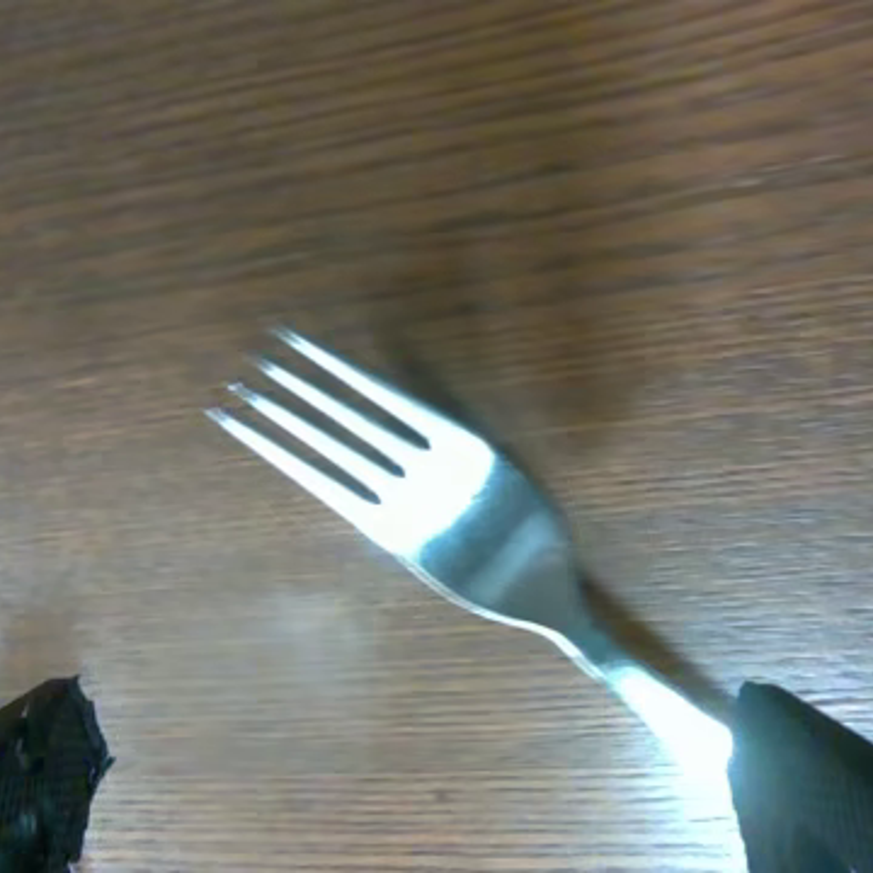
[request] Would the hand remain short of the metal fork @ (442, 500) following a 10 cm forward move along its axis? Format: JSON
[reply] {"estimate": false}
